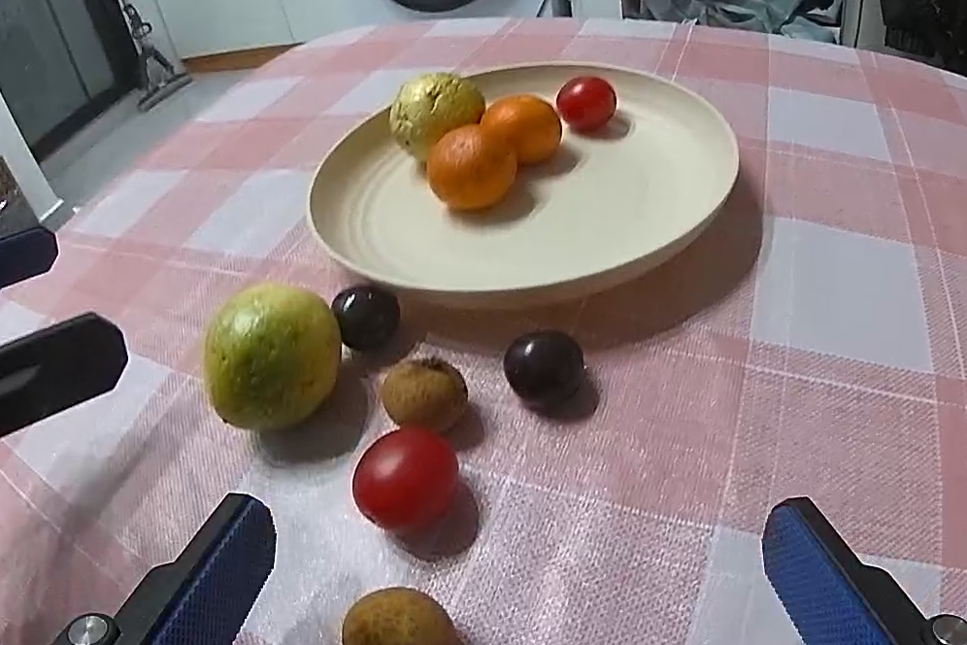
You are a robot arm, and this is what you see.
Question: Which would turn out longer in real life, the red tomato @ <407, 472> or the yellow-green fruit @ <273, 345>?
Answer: The yellow-green fruit

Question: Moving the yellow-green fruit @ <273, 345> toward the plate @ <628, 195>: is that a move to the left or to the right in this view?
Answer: Right

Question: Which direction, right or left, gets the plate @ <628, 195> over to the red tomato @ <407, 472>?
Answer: Left

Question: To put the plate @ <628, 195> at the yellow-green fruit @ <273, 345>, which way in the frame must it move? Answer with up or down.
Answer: Down

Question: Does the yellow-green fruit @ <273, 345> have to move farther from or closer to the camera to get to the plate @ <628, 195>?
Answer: Farther

